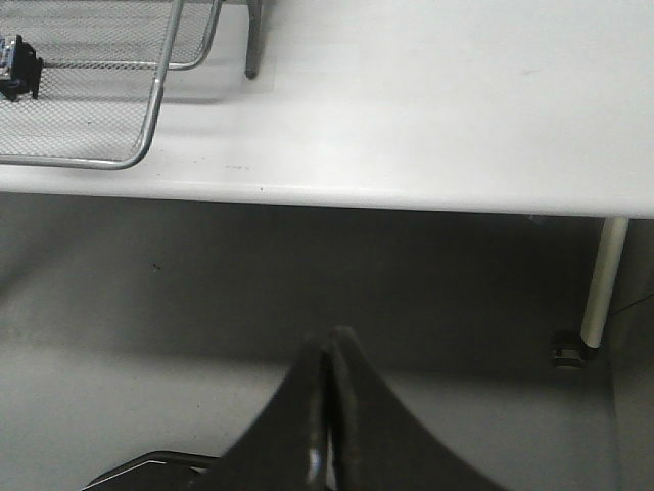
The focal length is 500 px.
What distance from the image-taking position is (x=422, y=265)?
1.12 meters

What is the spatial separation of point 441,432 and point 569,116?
75.7 centimetres

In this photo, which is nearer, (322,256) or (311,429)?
(311,429)

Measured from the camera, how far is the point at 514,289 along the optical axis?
1.08m

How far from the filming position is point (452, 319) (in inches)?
42.23

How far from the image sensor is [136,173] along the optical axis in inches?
17.03

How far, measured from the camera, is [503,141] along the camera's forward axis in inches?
16.34

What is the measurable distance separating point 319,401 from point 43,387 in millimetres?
1250

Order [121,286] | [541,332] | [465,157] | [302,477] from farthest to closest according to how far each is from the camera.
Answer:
[121,286]
[541,332]
[465,157]
[302,477]

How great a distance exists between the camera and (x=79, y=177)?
0.44 m

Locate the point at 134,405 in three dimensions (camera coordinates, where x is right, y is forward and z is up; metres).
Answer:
(-0.406, 1.088, -0.368)

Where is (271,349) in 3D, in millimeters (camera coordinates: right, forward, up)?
(-115, 1099, -252)

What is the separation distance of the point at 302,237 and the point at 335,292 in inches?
5.97

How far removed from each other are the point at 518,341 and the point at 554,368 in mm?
82

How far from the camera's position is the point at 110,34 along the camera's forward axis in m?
0.49

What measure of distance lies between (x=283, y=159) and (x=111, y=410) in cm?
89.9

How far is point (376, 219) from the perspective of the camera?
45.97 inches

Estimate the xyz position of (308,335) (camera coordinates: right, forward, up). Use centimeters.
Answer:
(-3.5, 110.2, -22.2)

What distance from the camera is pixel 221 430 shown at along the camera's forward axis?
1.05 meters

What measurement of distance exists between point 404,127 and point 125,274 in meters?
0.96

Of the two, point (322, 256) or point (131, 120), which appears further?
point (322, 256)

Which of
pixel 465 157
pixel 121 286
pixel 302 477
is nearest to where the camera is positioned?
pixel 302 477

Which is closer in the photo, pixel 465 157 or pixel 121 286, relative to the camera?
pixel 465 157
